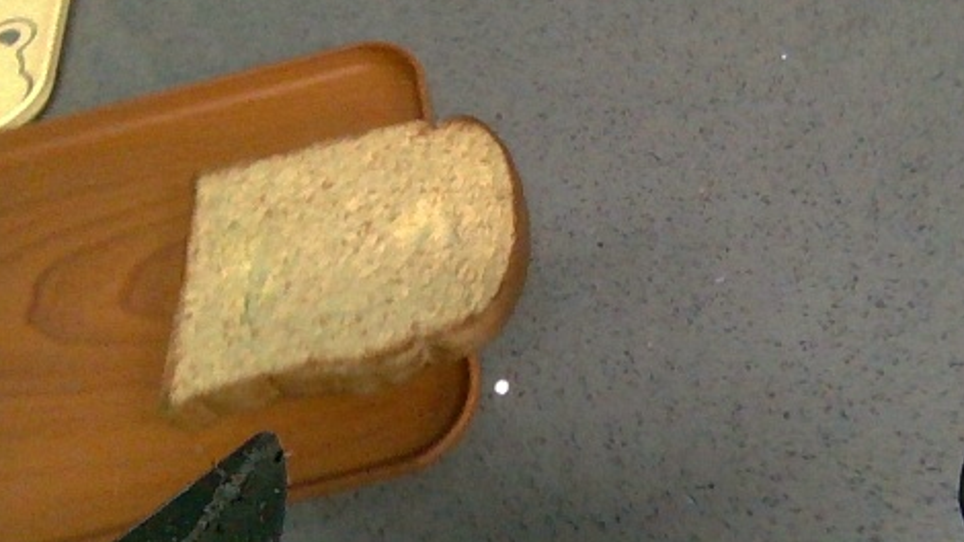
Compute the lateral displacement of the wooden tray @ [44, 235] from the center of the fingertips. Reply in plain English.

Best guess: 24.6 cm to the left.

What's the forward offset of the wooden tray @ [44, 235] from the fingertips along the tool axis? Reply in plain English.

25.7 cm more.

